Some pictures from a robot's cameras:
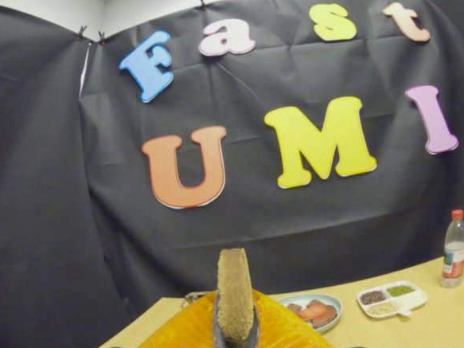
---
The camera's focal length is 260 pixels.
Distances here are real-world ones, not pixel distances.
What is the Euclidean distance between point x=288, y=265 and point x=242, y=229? Just about 21.5 cm.
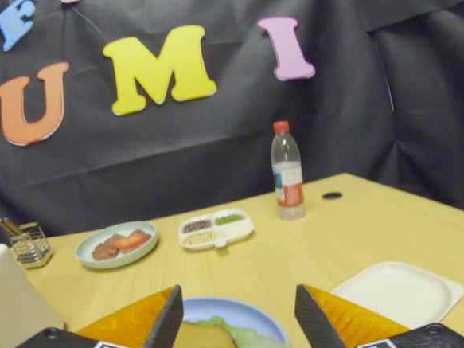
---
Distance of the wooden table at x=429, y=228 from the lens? Roughly 34.5 cm.
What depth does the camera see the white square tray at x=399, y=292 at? About 22.2 cm from the camera.
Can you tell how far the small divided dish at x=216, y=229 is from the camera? Maybe 53.0 cm.
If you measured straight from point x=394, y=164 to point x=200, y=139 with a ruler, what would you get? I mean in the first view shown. I'd say 70.9 cm.
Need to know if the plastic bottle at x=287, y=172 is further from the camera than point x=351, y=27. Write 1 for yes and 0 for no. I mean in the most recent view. 0
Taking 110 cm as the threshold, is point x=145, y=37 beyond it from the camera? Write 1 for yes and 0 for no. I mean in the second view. 0
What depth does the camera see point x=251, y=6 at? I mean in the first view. Roughly 90.8 cm.
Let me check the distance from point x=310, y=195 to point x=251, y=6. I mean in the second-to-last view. Estimated: 97.0 cm.
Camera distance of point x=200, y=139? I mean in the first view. I'd estimate 92.4 cm.
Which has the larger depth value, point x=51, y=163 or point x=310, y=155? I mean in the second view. It's point x=310, y=155.
